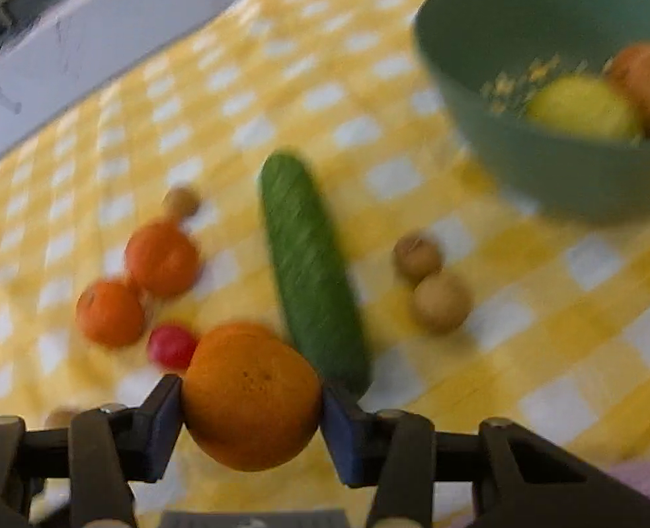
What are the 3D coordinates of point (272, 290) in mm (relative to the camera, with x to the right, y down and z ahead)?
(-29, 14, 275)

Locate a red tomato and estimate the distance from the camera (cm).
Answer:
[171,346], 24.8 cm

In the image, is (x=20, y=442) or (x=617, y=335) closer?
(x=20, y=442)

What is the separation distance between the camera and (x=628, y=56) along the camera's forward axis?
22.8 centimetres

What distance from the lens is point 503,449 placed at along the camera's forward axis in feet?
0.26

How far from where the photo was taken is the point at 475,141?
231 millimetres

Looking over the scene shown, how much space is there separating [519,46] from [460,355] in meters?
0.22

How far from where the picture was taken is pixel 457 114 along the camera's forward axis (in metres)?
0.22

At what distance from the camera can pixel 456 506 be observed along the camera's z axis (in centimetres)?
17.5

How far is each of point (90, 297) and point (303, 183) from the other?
139 mm

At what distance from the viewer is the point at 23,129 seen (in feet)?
4.82

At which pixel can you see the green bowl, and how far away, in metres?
(584, 183), 0.194 metres

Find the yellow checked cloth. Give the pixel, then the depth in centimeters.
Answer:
[592, 303], 21.4 centimeters

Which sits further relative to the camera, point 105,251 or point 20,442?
point 105,251

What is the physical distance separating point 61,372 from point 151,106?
286 millimetres

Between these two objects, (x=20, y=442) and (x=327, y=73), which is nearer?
(x=20, y=442)

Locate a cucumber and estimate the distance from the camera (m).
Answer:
[313, 277], 0.228 m

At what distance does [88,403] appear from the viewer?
25.9cm

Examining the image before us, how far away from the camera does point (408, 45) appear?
38.2cm

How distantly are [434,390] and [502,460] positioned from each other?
0.14m

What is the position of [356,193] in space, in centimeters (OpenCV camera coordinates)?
(1.9, -4.2, 29.9)
